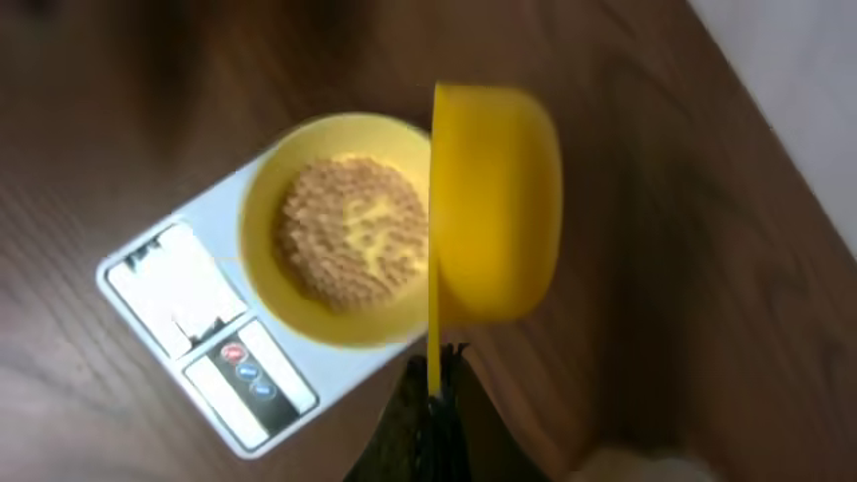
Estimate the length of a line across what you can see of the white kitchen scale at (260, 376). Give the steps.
True size ≈ 15.3 cm
Edge pixels: (177, 209), (332, 404)
Apparent size = √((332 - 177)² + (404 - 209)²) = 249 px
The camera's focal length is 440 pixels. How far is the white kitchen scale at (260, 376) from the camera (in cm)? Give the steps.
Depth = focal length × true size / apparent size = 440 × 15.3 / 249 = 27.0 cm
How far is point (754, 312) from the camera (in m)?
0.382
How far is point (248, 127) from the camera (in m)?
0.286
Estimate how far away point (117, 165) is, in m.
0.268
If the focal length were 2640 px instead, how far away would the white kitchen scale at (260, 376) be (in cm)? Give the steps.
Depth = focal length × true size / apparent size = 2640 × 15.3 / 249 = 162.2 cm
